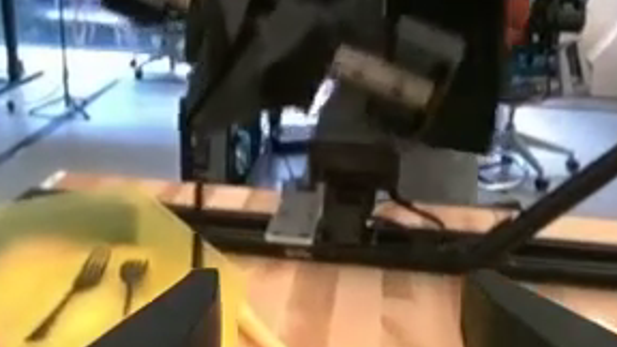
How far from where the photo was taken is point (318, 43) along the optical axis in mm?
312

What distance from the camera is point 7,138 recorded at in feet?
11.436

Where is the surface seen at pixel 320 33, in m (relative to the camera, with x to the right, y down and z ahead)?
(0.005, -0.062, 0.310)

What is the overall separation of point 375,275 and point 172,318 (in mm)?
632

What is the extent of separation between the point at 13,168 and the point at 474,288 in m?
3.313

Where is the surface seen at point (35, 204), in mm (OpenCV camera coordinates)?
(-281, 32, 700)

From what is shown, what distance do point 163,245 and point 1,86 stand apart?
13.187 feet

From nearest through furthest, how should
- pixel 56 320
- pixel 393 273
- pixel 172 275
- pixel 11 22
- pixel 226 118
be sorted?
pixel 226 118 → pixel 56 320 → pixel 172 275 → pixel 393 273 → pixel 11 22

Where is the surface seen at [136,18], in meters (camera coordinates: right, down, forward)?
(-0.088, -0.079, 0.351)

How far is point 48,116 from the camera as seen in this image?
3.853 meters

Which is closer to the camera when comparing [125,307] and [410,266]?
[125,307]

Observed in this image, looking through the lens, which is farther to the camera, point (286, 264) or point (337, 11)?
point (286, 264)

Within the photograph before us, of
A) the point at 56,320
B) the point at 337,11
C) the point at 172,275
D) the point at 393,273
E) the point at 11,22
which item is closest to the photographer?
the point at 337,11

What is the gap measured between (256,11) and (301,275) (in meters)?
0.429

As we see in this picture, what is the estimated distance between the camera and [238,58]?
298mm

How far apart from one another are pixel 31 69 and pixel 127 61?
2.129ft

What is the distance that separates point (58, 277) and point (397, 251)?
1.112ft

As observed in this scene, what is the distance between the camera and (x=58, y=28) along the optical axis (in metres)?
4.519

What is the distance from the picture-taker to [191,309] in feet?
0.292

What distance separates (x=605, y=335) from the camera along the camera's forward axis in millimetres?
82

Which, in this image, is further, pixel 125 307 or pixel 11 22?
pixel 11 22

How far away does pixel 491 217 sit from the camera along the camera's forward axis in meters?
0.856

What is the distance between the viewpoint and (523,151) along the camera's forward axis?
10.431 feet
